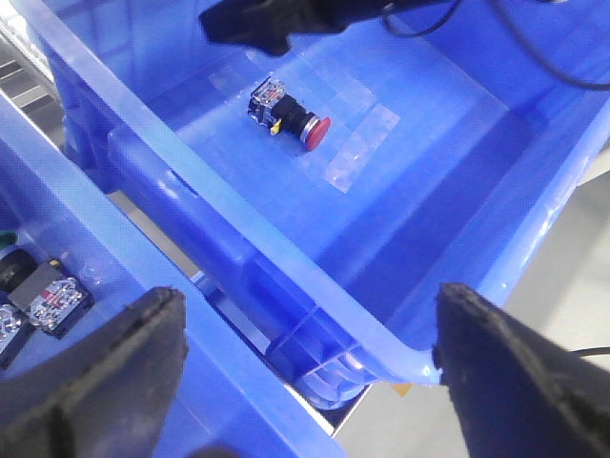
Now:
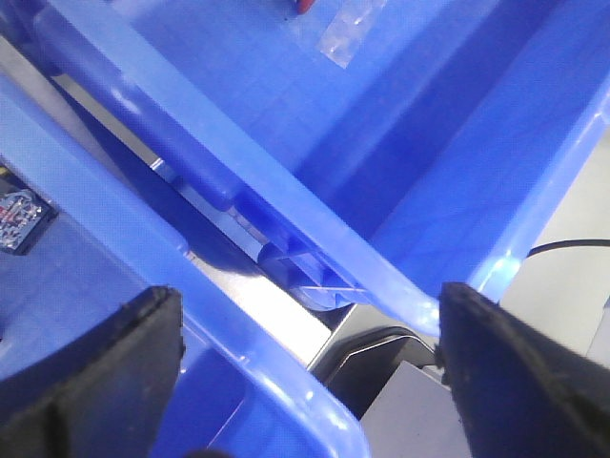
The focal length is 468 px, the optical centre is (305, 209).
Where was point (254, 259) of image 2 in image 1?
[263, 352]
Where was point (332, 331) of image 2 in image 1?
[335, 428]
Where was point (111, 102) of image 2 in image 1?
[156, 191]
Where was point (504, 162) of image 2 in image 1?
[478, 252]
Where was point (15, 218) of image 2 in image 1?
[59, 302]
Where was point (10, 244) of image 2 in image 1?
[51, 324]
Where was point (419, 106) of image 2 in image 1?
[412, 224]
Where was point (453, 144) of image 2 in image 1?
[444, 255]
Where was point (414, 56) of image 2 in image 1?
[405, 184]
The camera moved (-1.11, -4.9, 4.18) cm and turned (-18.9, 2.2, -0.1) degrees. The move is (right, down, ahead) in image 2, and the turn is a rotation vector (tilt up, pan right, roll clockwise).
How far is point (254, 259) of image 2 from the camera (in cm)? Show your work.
In image 1: (263, 352)
Lens distortion: small
Without the rotation = (263, 352) rotated by (18.9, -2.2, 0.1) degrees = (247, 194)
Disparity in y = 194 - 259 = -65 px
Pixels from centre = 194 - 209 = -15 px
Depth = (focal length * move down - pixels from centre * move ahead) / disparity = (468 * (-4.9) - (-15) * 4.18) / (-65) = (-2293.2 - (-62.7)) / (-65) = -2230.5 / (-65) = 34.3 cm
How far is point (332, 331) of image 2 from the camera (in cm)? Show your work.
In image 1: (335, 428)
Lens distortion: small
Without the rotation = (335, 428) rotated by (18.9, -2.2, 0.1) degrees = (315, 259)
Disparity in y = 259 - 331 = -72 px
Pixels from centre = 259 - 209 = 50 px
Depth = (focal length * move down - pixels from centre * move ahead) / disparity = (468 * (-4.9) - 50 * 4.18) / (-72) = (-2293.2 - 209) / (-72) = -2502.2 / (-72) = 34.8 cm
